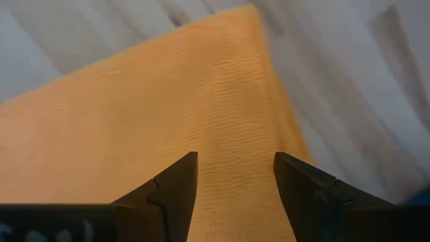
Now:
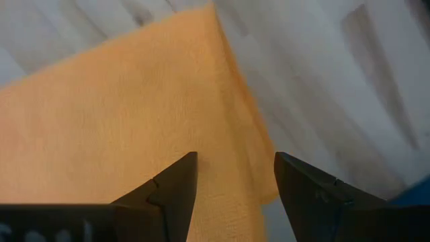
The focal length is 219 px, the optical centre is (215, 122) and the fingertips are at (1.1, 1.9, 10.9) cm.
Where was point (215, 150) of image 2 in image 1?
[245, 150]
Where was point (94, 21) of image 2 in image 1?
[131, 21]
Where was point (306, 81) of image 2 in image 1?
[338, 80]
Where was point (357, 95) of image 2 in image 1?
[385, 95]
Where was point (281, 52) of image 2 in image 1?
[315, 51]
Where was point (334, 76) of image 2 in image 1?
[364, 76]
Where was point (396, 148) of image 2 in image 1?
[421, 143]
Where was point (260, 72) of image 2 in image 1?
[294, 72]
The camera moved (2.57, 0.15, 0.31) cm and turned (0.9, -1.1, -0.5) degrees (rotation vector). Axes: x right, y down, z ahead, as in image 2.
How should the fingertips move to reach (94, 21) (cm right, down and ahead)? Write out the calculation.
Match in image 1: (131, 21)
Lens distortion: small
Without the rotation = (131, 21) rotated by (-0.9, 1.1, 0.5) degrees = (137, 25)
Parallax in x = 137 − 94 = 43 px
Pixels from centre = 137 − 215 = -78 px
Depth = (focal length × move right − pixels from centre × move ahead) ÷ parallax = (219 × 2.57 − (-78) × 0.31) ÷ 43 = (562.83 − (-24.18)) ÷ 43 = 587.01 ÷ 43 = 13.7 cm
Right of the camera ≈ -7.7 cm
Down from the camera ≈ -6.4 cm
Offset = (right, down, depth) − fingertips = (-7.7, -6.4, 13.7) − (1.1, 1.9, 10.9) = (-8.8, -8.3, 2.8) cm
Between the fingers? no
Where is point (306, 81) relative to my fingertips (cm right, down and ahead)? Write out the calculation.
Match in image 1: (338, 80)
Lens distortion: small
Without the rotation = (338, 80) rotated by (-0.9, 1.1, 0.5) degrees = (344, 84)
Parallax in x = 344 − 306 = 38 px
Pixels from centre = 344 − 215 = 129 px
Depth = (focal length × move right − pixels from centre × move ahead) ÷ parallax = (219 × 2.57 − 129 × 0.31) ÷ 38 = (562.83 − 39.99) ÷ 38 = 522.84 ÷ 38 = 13.8 cm
Right of the camera = (x − centre x) × depth ÷ focal length = (306 − 215) × 13.8 ÷ 219 = 5.7 cm
Down from the camera = (y − centre y) × depth ÷ focal length = (81 − 122) × 13.8 ÷ 219 = -2.6 cm
Offset = (right, down, depth) − fingertips = (5.7, -2.6, 13.8) − (1.1, 1.9, 10.9) = (4.6, -4.5, 2.9) cm
Between the fingers? no
